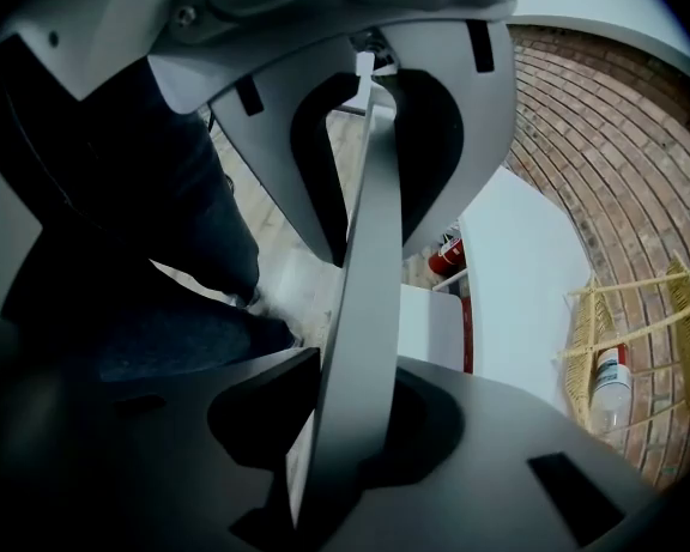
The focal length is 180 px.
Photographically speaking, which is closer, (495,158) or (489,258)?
(495,158)

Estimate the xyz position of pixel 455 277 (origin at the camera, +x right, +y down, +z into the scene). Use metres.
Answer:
(0.530, 0.011, 0.802)

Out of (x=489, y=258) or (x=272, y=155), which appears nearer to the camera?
(x=272, y=155)

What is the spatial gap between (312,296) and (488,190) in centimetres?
78.9

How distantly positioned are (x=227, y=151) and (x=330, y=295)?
1.494 meters

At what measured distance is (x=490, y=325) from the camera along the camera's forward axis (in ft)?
0.534

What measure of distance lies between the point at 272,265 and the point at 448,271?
977mm

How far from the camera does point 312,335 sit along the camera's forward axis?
2.699 feet

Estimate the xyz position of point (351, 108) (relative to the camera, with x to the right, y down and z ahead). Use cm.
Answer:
(10.3, -212.2, 178.6)

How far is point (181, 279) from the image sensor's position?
0.789 meters

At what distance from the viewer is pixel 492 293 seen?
6.99 inches

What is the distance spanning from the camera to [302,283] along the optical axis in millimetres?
893

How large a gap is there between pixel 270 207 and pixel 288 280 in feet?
1.609

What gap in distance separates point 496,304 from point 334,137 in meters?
1.915

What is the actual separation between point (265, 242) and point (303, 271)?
10.78 inches

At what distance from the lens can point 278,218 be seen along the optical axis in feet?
3.267

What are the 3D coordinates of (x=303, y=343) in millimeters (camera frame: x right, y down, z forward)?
(-188, 311, 806)

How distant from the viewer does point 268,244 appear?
36.61 inches

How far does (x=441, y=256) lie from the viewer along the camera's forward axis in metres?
0.938

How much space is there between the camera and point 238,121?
0.040 meters
